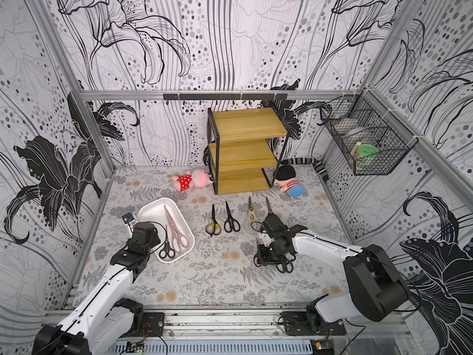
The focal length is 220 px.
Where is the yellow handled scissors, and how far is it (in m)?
(214, 228), 0.980 m
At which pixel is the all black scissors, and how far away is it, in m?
(231, 224), 1.003 m
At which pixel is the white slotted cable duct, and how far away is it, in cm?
(173, 346), 71.9 cm
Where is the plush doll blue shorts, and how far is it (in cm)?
(285, 175), 108.8 cm
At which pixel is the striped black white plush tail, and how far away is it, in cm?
(320, 166), 122.8 cm
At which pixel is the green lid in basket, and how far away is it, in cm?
(363, 150), 81.2 cm
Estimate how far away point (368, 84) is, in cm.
89.9
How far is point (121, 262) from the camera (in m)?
0.58
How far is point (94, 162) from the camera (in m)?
1.11
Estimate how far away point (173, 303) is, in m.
0.80
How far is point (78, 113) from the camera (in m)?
0.96
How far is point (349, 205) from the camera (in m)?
1.05
